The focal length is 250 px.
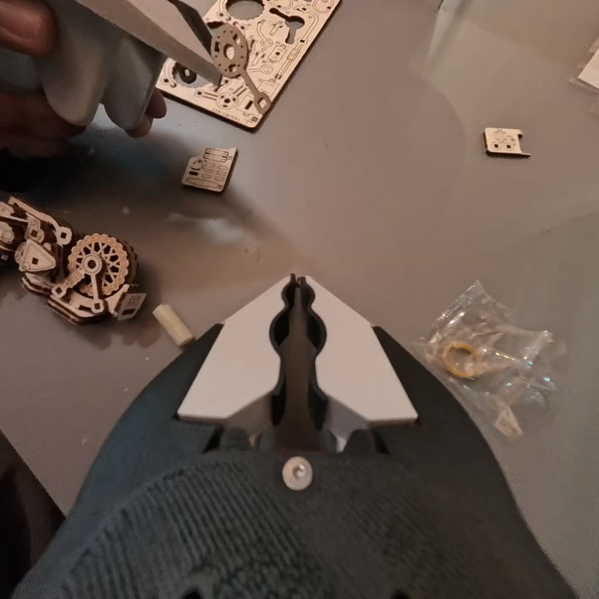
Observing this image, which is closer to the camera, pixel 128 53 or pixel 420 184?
pixel 128 53

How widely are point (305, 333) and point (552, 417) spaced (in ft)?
0.475

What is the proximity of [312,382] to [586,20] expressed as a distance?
398 mm

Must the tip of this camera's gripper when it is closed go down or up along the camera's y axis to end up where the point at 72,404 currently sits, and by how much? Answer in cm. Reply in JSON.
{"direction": "down", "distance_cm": 7.1}

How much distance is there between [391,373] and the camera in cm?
7.6

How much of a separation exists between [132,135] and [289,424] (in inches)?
7.25

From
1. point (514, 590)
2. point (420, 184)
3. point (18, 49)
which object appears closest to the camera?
point (514, 590)

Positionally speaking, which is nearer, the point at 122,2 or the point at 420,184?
the point at 122,2

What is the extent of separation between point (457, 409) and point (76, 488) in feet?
0.580

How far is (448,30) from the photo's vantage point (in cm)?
21.5

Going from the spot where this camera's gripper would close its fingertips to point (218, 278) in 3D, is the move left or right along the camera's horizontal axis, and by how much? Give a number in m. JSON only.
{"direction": "left", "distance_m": 0.050}

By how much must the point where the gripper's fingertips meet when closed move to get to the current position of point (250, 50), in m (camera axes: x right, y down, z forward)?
(-0.039, -0.184, 0.048)

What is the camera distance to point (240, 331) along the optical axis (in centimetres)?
9.1

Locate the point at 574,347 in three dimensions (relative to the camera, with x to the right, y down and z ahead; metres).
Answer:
(0.164, 0.029, 0.150)

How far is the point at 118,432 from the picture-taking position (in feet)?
0.198

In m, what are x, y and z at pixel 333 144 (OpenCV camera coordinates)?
(0.025, -0.113, 0.183)

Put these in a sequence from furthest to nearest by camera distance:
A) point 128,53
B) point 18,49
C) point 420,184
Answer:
point 420,184 > point 128,53 > point 18,49

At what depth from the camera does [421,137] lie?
18.7 centimetres

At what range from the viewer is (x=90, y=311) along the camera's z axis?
0.137m

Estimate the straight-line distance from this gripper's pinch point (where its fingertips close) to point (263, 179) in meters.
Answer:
0.076

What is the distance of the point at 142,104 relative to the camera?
129 mm

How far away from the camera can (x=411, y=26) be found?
0.215 m

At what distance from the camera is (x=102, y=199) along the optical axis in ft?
0.546

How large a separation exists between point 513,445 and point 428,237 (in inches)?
5.03

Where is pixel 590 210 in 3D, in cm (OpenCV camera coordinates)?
(20.1, -6.1, 17.4)

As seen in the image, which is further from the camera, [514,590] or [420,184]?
[420,184]
